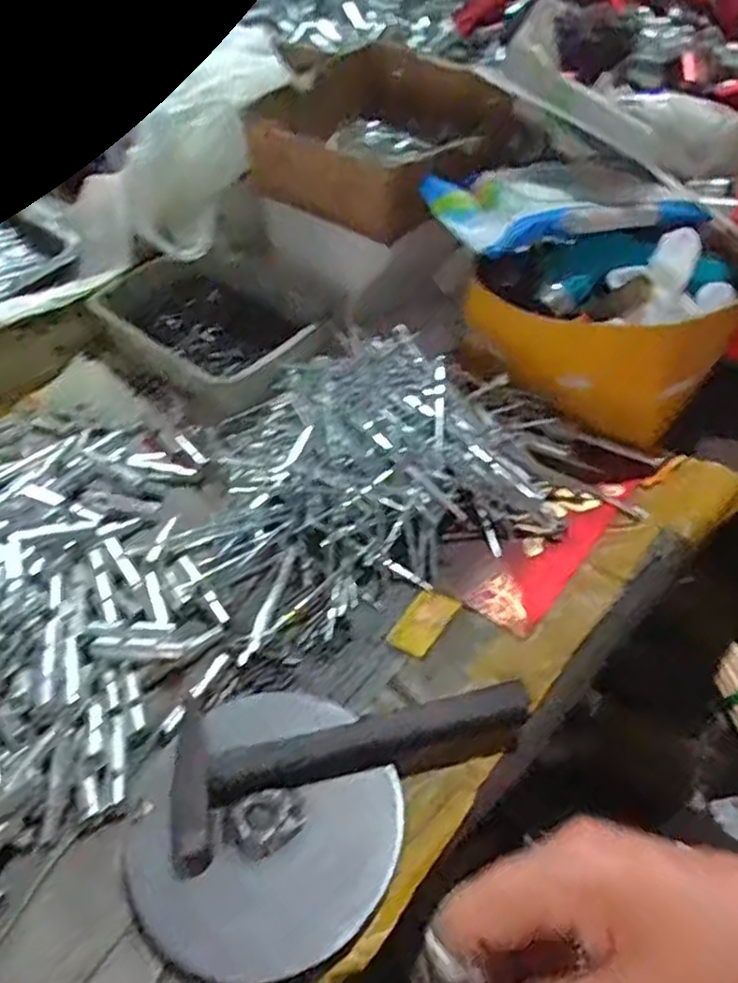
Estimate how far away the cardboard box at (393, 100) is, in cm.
60.1
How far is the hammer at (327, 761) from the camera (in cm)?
35.6
